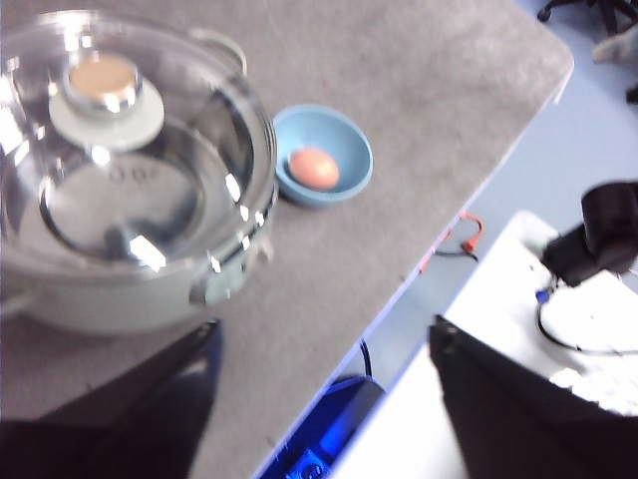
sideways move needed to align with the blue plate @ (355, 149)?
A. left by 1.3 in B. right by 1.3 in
B
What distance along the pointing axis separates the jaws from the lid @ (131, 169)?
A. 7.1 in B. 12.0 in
B
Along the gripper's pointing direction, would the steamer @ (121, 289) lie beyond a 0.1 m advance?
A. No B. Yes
B
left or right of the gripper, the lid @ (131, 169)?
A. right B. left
B
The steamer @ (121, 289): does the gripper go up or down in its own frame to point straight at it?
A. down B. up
A
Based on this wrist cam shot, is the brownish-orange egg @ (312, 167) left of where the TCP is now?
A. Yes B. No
A
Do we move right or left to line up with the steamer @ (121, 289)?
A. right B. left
B
